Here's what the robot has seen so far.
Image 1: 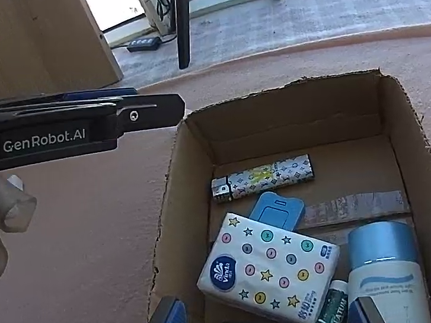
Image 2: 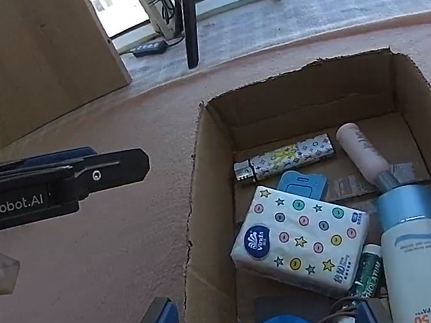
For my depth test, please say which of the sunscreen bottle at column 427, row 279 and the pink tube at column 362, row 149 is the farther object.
The pink tube.
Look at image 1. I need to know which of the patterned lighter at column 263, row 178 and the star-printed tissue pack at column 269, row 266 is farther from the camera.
The patterned lighter.
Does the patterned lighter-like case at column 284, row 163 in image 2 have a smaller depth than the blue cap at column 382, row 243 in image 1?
Nope.
